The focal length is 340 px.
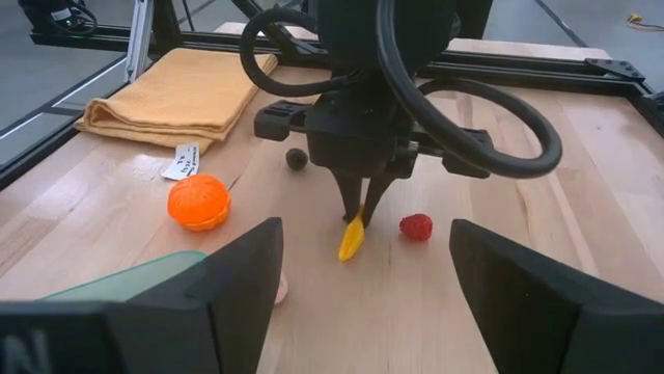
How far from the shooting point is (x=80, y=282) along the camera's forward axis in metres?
0.26

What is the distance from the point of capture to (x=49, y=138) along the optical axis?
1.300 feet

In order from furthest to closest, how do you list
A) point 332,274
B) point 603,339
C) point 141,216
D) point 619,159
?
point 619,159, point 141,216, point 332,274, point 603,339

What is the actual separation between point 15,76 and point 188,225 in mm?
3053

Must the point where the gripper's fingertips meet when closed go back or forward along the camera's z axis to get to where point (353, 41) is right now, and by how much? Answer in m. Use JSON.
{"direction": "forward", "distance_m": 0.055}

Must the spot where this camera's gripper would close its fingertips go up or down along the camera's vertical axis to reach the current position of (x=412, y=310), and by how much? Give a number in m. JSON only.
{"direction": "down", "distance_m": 0.074}

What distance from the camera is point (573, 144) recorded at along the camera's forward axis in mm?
395

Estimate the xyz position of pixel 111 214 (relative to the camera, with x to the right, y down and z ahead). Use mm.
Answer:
(-207, 29, 313)

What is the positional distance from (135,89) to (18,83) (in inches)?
105.11

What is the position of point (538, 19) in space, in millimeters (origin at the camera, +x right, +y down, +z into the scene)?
(1995, -1576, 3166)

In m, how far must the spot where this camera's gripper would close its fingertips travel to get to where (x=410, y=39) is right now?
0.10

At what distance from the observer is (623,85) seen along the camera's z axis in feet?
1.54

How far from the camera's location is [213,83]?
1.506ft

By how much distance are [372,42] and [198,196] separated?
0.657 feet

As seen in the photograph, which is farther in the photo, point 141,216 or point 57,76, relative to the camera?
point 57,76

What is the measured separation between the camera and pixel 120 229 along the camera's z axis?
0.30 metres

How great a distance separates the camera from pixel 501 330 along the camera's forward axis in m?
0.08

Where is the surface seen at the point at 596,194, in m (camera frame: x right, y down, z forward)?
(0.267, 0.011, 0.332)

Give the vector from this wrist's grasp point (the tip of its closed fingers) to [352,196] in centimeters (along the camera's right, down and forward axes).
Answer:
(0.7, -0.8, 17.4)

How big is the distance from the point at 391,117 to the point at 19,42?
12.855ft

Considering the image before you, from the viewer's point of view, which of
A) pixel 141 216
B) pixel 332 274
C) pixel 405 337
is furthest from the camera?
pixel 141 216

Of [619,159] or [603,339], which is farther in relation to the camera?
[619,159]

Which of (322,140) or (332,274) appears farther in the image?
(332,274)

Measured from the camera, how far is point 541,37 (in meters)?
2.81

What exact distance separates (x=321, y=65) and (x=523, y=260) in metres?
0.51

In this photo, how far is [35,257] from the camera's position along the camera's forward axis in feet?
0.91

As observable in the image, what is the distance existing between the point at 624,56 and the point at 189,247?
360.2 cm
